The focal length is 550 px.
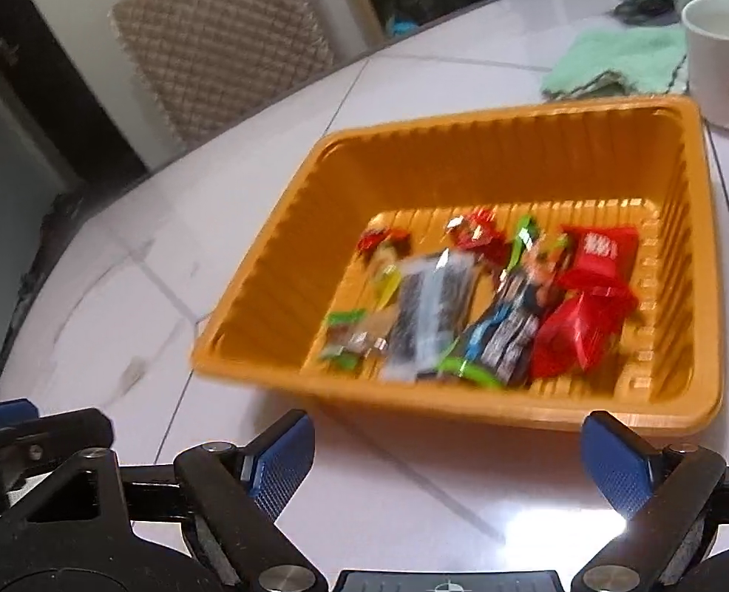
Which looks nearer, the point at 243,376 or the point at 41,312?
the point at 243,376

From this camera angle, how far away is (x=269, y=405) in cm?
35.7

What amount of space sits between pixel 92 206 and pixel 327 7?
80.70 inches

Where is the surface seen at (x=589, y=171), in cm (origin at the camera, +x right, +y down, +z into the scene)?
(14.3, -8.0, 32.7)

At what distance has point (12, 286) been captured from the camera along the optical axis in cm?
232.6

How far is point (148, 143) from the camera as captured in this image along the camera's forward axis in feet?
4.932

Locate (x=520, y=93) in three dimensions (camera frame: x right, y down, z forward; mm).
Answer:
(138, -186, 465)

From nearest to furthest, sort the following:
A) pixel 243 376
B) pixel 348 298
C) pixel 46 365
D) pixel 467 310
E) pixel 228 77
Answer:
pixel 243 376, pixel 467 310, pixel 348 298, pixel 46 365, pixel 228 77

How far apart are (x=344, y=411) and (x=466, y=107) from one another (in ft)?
1.016

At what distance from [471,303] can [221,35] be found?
1.069 m

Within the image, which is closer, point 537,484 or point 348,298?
point 537,484

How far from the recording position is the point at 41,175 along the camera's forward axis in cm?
282.8

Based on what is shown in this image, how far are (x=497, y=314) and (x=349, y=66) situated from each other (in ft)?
1.601

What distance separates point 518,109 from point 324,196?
150mm

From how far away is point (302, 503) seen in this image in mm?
299

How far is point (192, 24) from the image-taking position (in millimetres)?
1101

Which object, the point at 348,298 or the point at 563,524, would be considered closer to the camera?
the point at 563,524

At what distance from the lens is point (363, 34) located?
1.400 meters

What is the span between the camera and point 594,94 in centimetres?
40.1

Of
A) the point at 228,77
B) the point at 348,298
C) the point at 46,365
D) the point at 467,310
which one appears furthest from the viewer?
the point at 228,77

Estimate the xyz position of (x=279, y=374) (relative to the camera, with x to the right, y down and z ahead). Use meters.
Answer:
(-0.043, 0.039, 0.273)

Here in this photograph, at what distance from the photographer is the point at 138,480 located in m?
0.089

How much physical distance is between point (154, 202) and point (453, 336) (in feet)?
1.597
